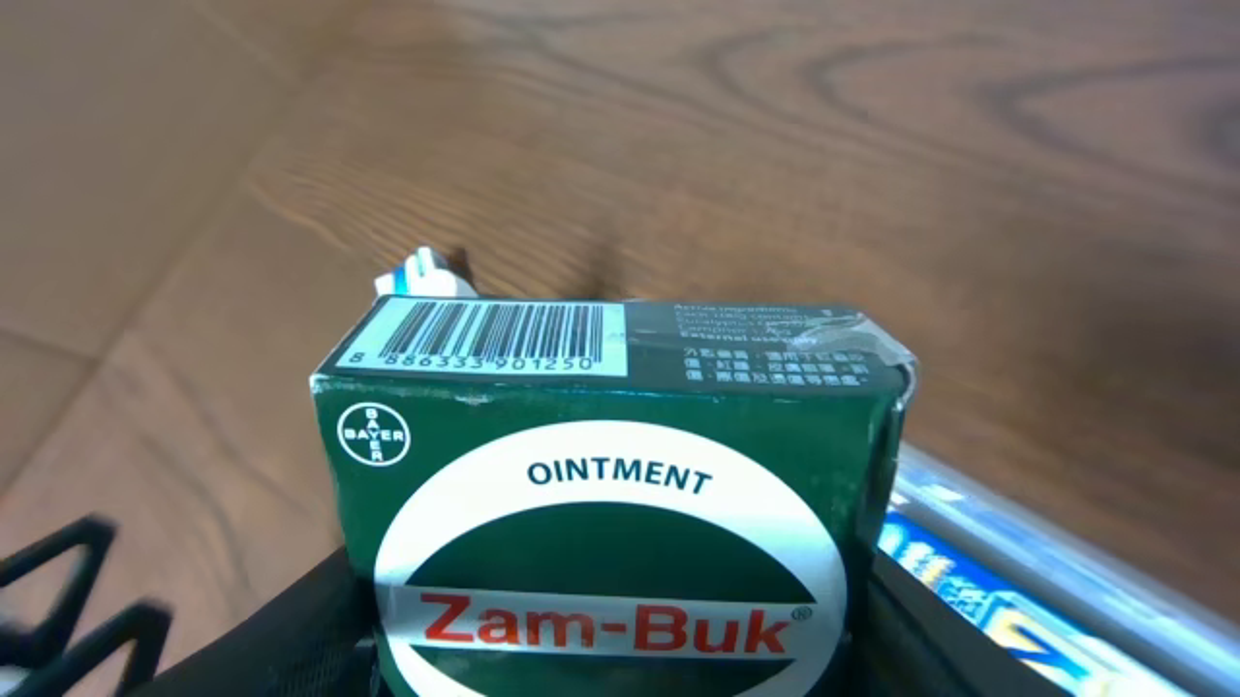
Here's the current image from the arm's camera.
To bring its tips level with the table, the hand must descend 0.224 m.
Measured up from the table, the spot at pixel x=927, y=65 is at 0.000 m.
